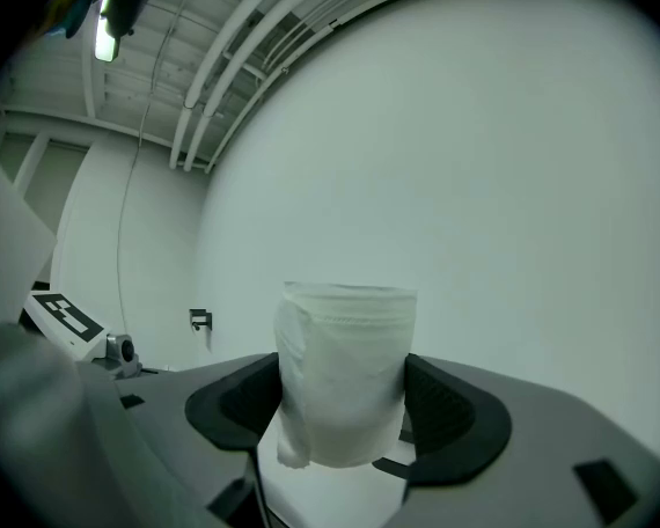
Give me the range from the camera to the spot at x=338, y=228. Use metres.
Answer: 0.309m
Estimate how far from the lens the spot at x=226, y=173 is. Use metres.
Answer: 1.164m
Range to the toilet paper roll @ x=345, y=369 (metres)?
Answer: 0.062m
